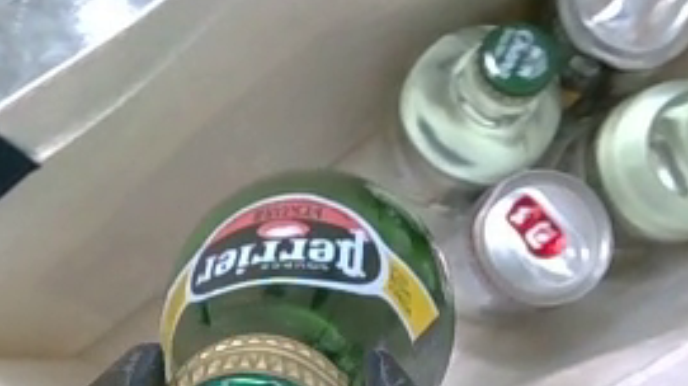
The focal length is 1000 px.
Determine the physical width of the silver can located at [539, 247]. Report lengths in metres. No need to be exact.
roughly 0.06 m

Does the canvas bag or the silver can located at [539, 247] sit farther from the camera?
The silver can is further.

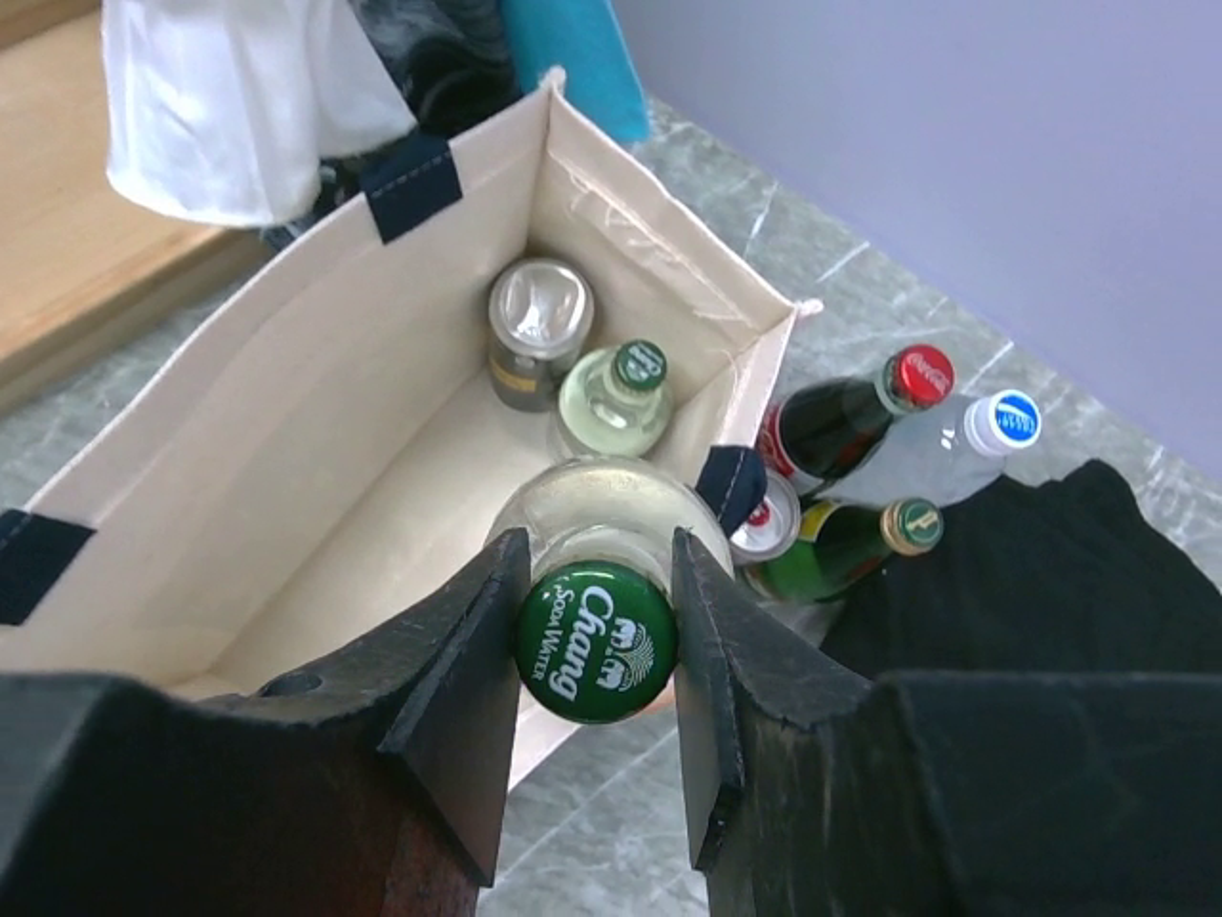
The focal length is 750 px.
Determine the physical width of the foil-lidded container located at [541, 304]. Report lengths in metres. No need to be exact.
roughly 0.05 m

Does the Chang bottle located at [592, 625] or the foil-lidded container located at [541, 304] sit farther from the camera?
The foil-lidded container is further.

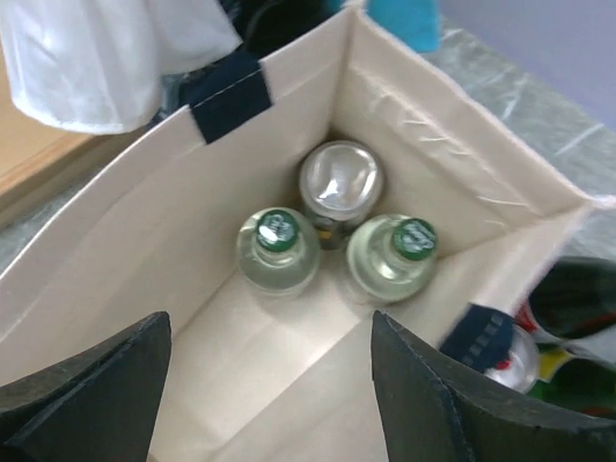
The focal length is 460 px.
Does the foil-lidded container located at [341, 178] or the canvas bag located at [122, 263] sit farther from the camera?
The foil-lidded container is further.

